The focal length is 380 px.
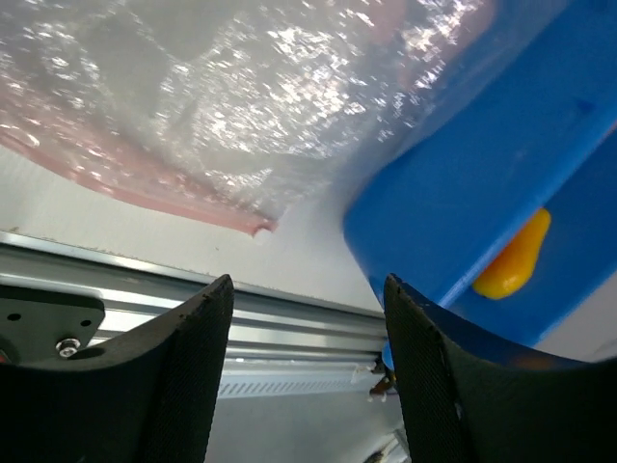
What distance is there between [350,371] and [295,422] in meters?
0.12

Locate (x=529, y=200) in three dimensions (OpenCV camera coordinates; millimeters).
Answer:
(116, -14, 196)

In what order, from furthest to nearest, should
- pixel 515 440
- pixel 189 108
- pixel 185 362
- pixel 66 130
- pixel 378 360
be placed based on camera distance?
pixel 378 360 → pixel 189 108 → pixel 66 130 → pixel 185 362 → pixel 515 440

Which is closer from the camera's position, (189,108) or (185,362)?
(185,362)

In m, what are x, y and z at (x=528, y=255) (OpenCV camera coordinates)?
(0.239, 0.030, 0.406)

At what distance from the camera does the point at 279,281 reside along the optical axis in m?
0.34

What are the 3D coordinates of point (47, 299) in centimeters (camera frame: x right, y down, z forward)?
(-16.6, 4.6, 23.7)

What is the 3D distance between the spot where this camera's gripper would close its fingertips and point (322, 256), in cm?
19.9

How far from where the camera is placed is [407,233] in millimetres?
259

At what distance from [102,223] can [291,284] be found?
0.575 feet

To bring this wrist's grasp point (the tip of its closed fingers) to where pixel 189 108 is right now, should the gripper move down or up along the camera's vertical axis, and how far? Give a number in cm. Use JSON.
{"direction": "up", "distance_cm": 8.3}

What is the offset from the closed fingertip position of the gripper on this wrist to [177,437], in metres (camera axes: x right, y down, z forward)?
(-0.030, 0.032, -0.061)

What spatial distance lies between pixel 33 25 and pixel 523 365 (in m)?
0.20

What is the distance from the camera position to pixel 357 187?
12.26 inches

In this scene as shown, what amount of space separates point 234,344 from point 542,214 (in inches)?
13.97

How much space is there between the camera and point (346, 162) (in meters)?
0.29

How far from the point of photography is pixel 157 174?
0.22m

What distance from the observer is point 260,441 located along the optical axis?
53.3 cm

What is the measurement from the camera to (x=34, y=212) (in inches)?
7.88

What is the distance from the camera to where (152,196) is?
228 mm

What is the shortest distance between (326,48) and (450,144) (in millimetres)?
103

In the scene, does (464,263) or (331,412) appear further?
(331,412)

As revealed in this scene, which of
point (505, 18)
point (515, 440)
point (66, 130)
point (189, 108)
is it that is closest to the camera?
point (515, 440)

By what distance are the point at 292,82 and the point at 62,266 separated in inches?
7.15

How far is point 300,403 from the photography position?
0.52 m

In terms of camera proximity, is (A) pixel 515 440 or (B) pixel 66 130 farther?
(B) pixel 66 130

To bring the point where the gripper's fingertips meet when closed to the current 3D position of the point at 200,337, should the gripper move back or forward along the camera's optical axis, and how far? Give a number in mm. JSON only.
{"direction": "back", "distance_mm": 44}
